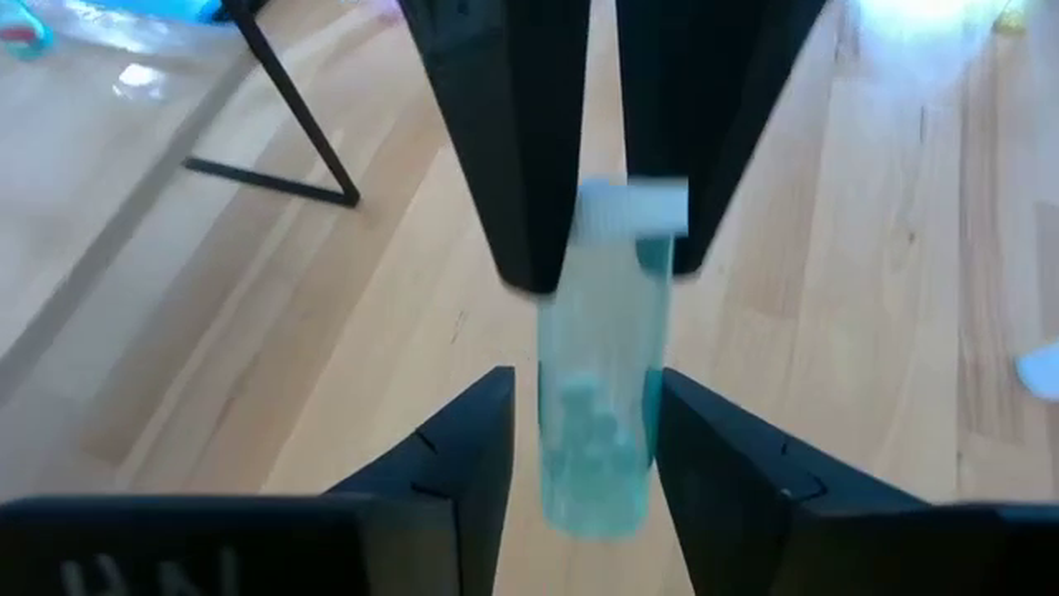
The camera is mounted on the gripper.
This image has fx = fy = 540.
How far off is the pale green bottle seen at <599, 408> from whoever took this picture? 9.4 cm
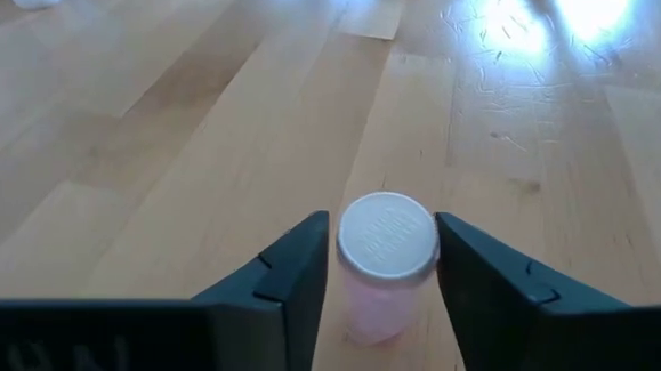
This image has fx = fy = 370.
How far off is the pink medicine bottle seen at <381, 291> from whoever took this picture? 9.4 cm
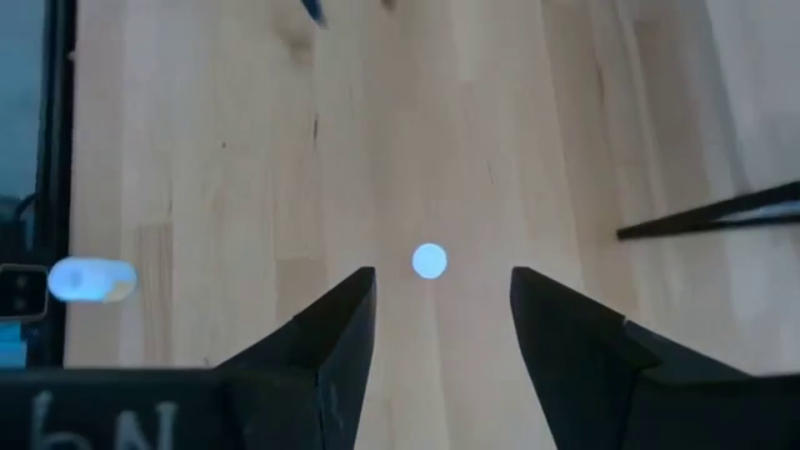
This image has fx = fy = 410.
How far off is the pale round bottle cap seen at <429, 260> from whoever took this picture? 37.8 cm
